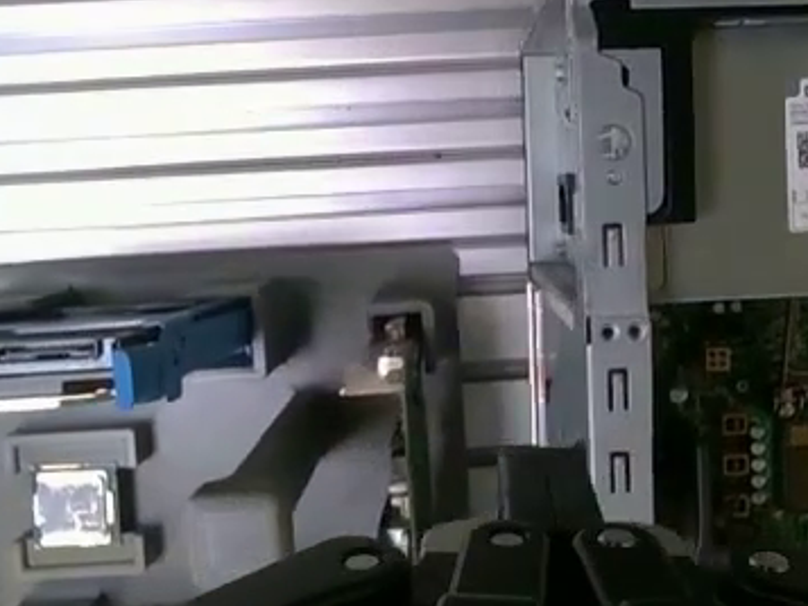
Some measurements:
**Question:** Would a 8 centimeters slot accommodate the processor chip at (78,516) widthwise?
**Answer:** yes

